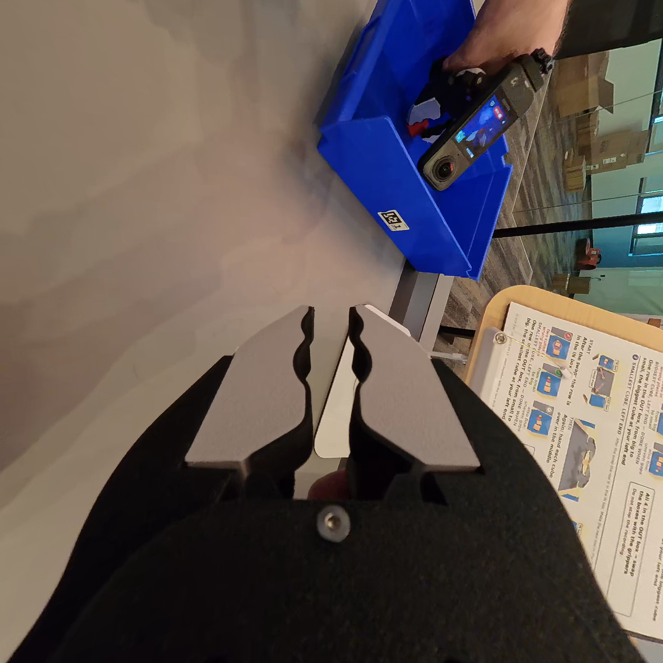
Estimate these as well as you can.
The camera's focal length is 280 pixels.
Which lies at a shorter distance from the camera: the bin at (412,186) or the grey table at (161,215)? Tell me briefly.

the grey table

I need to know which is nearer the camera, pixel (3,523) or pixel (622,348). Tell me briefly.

Pixel (3,523).

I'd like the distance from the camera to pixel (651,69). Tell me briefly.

Approximately 3.661 metres.

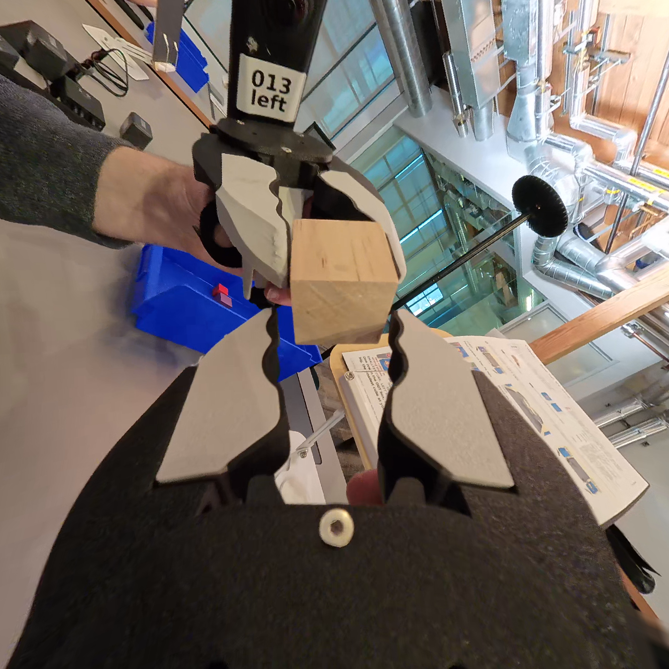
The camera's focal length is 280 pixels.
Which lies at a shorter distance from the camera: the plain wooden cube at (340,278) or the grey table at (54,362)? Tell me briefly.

the plain wooden cube

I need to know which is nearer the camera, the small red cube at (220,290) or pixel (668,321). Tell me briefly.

The small red cube at (220,290).

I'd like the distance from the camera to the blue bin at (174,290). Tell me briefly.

Approximately 0.323 metres.

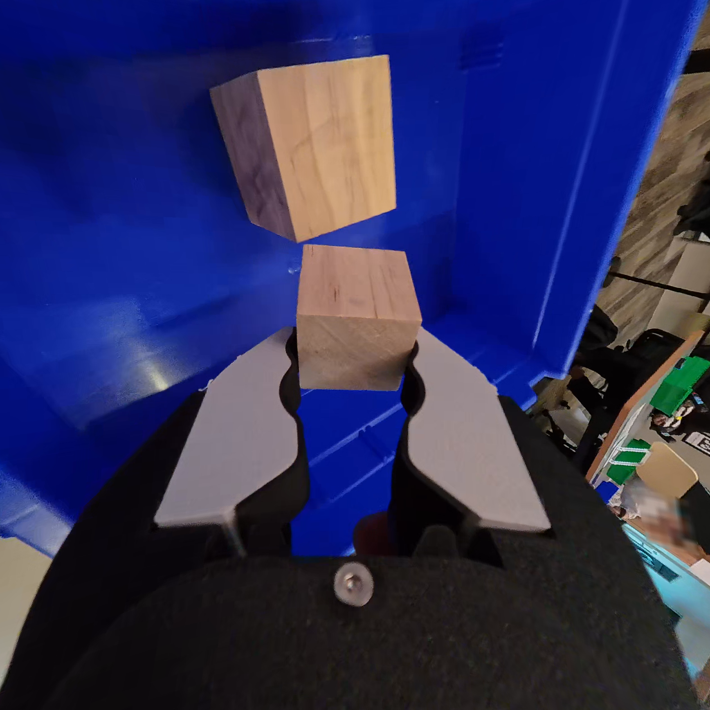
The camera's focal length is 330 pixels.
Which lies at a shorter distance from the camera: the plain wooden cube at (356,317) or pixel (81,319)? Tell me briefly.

the plain wooden cube at (356,317)

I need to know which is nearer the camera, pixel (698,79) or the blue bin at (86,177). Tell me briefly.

The blue bin at (86,177).

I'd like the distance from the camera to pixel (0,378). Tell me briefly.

Approximately 0.123 metres.

